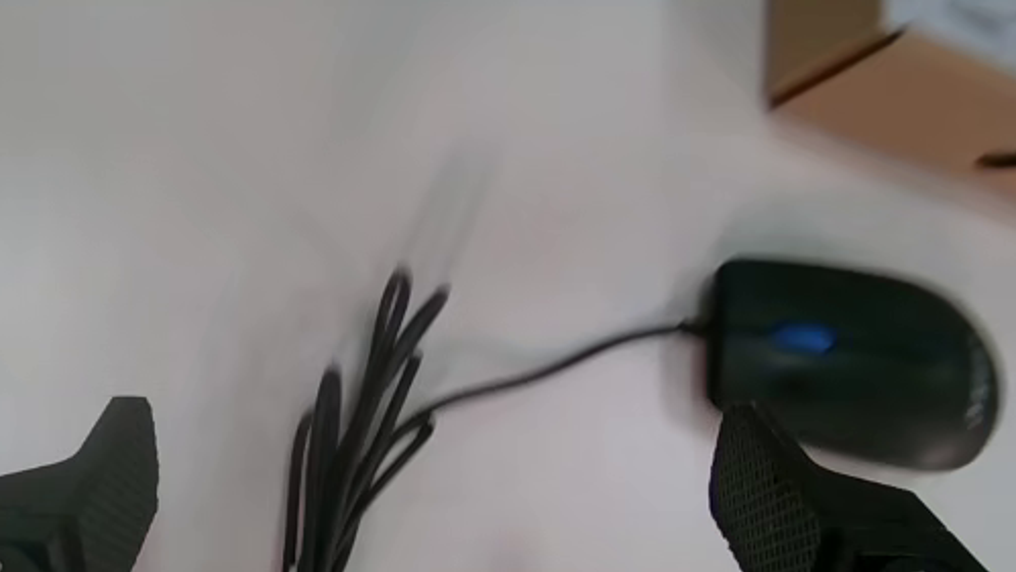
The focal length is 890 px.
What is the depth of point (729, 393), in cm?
24.0
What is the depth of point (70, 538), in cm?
11.2
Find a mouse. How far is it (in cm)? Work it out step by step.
Pixel: (839, 345)
Edges: (705, 333), (1000, 392)
Apparent span = √((1000 - 705)² + (392 - 333)²) = 301 px
Physical span ≈ 8.2 cm
Distance from the camera = focal length × physical span / apparent span = 890 × 8.2 / 301 = 24.2 cm
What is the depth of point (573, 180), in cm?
25.5
